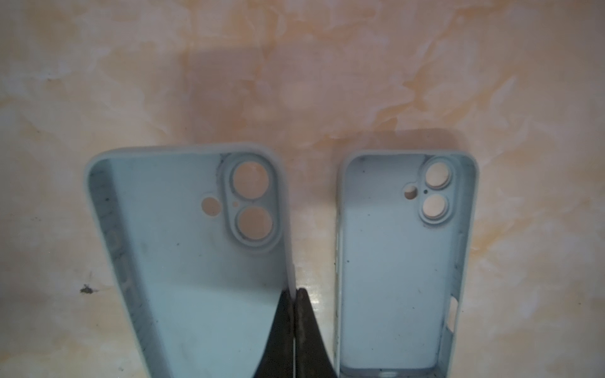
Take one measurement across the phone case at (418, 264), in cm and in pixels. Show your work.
True size ≈ 7.8 cm
Edges: (337, 261), (465, 266)
Size in pixels = √((465 − 337)² + (266 − 261)²) = 128 px
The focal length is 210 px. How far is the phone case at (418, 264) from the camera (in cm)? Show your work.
Depth = focal length × true size ÷ size in pixels = 210 × 7.8 ÷ 128 = 12.8 cm
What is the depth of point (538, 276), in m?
0.135
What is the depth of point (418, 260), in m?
0.130
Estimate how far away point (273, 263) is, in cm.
9.1
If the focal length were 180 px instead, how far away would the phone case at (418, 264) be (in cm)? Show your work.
Depth = focal length × true size ÷ size in pixels = 180 × 7.8 ÷ 128 = 11.0 cm
